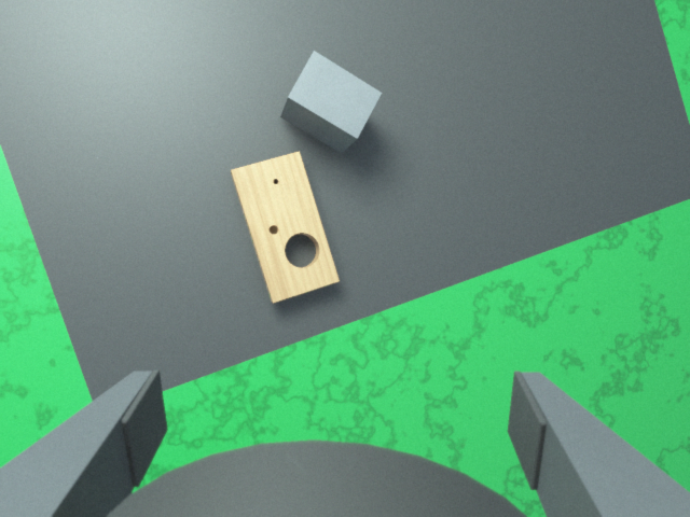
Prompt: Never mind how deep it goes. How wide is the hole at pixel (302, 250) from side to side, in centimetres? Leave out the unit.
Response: 3.1

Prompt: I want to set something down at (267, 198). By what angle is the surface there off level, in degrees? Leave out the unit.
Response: 0

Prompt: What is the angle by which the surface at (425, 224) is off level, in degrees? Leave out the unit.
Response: 0

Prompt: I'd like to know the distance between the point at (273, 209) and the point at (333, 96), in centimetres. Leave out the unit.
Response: 10.8

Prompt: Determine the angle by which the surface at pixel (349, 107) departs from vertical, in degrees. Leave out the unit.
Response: 90

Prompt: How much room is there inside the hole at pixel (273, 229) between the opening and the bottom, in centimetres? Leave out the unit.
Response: 1.1

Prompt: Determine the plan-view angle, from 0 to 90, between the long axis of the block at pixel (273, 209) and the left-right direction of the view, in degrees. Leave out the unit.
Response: 73

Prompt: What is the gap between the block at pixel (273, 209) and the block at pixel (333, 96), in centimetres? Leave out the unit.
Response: 2.3

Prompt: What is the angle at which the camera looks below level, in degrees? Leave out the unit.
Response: 78

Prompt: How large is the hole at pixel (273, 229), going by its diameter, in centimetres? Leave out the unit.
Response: 0.8

